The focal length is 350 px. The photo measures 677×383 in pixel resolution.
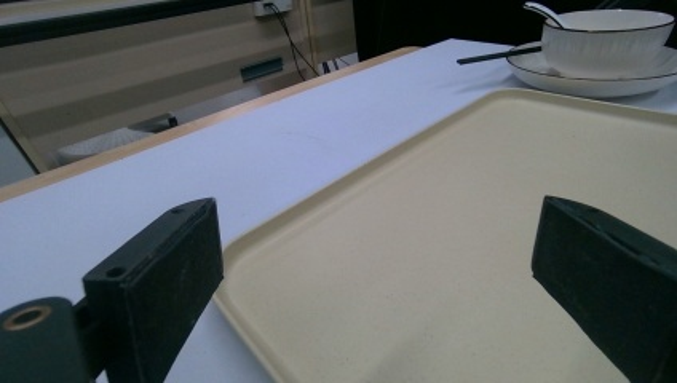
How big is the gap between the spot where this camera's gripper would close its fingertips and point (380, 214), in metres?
0.130

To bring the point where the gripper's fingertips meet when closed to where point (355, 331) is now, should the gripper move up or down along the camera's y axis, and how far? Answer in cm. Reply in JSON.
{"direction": "down", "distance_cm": 6.2}

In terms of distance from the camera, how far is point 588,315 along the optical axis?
7.7 centimetres

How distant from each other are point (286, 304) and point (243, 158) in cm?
18.5

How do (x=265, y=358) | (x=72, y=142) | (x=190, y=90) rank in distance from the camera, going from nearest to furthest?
(x=265, y=358)
(x=72, y=142)
(x=190, y=90)

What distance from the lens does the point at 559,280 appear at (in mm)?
86

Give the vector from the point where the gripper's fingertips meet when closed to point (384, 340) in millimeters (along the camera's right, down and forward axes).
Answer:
(12, 64, 50)

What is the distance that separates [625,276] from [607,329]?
0.044 feet

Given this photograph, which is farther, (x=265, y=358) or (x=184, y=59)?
(x=184, y=59)

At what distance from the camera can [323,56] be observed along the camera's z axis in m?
1.572

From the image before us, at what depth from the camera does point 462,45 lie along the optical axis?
1.996 feet

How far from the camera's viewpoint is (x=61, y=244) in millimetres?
250

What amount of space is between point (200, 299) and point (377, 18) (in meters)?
1.366

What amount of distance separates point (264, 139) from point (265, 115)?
0.069m

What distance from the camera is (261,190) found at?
0.933ft

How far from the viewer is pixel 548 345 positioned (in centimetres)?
15.3

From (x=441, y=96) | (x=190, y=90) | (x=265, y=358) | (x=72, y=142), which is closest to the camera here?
(x=265, y=358)

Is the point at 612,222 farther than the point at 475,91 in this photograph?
No

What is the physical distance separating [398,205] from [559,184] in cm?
11.9

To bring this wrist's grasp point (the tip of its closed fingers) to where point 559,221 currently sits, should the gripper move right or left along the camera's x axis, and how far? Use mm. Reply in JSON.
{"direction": "right", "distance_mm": 44}

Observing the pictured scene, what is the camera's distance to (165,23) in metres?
1.157

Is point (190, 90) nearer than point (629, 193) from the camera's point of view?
No

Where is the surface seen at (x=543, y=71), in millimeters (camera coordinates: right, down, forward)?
(245, -142, 407)

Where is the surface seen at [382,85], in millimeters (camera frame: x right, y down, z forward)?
(62, -144, 472)

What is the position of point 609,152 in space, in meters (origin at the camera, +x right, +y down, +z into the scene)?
(0.219, -0.031, 0.276)

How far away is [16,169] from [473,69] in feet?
4.121

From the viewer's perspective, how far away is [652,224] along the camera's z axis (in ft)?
0.681
